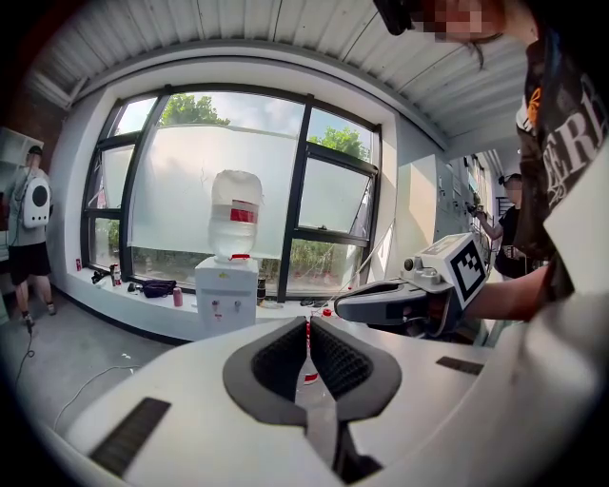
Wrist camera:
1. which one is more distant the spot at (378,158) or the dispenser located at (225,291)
The spot at (378,158).
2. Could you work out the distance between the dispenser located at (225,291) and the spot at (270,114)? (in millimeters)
1638 millimetres.
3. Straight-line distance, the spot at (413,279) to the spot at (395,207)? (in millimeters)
1360 millimetres.
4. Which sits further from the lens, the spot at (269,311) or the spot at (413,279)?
The spot at (269,311).
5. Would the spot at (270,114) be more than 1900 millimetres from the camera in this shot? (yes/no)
No.
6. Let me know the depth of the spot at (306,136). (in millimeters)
1204 millimetres.
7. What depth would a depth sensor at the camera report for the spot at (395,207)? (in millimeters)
1250 millimetres.
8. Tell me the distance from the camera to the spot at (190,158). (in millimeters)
1016 millimetres.
